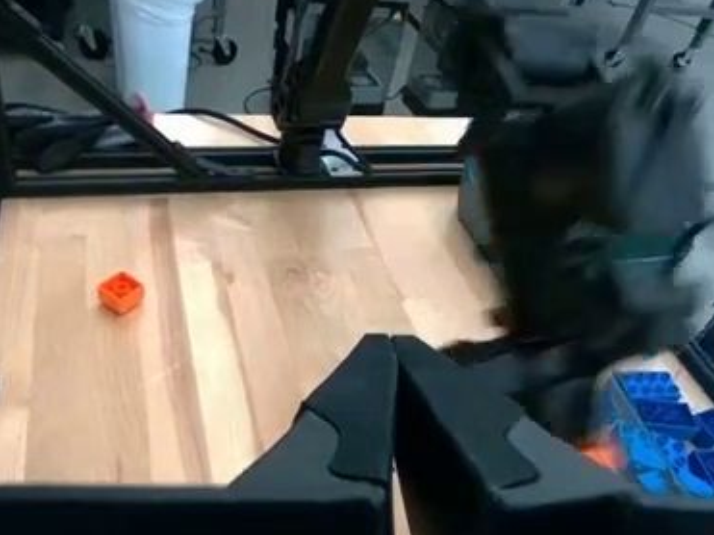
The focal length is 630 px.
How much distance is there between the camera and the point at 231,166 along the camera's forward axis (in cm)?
80.4

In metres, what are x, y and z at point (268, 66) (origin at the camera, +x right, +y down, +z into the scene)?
(-0.402, -0.908, 2.780)

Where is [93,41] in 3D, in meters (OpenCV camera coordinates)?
(-1.092, -0.935, 2.509)

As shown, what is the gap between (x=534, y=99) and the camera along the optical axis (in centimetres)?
32.8

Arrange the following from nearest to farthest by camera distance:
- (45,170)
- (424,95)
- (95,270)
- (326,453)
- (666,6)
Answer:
1. (326,453)
2. (95,270)
3. (45,170)
4. (424,95)
5. (666,6)

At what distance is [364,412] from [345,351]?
559 millimetres

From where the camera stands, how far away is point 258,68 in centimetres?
274.7

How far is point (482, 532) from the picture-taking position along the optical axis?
63mm

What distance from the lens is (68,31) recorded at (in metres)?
2.54

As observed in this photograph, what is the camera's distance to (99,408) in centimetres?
52.7

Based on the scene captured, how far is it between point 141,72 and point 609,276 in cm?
211.8

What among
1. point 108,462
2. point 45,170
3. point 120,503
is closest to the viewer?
point 120,503

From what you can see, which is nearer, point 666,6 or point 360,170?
point 360,170

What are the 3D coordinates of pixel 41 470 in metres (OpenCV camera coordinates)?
(-0.245, 0.157, 0.479)

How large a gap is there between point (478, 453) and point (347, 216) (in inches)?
28.81

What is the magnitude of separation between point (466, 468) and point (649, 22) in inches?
179.82

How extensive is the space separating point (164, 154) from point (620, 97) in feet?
1.89

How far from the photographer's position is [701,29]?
12.255 ft

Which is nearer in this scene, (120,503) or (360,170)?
(120,503)

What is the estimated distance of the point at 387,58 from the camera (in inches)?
105.13

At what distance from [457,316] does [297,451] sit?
25.46 inches

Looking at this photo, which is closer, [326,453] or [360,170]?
[326,453]

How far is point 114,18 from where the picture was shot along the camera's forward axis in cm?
204.0
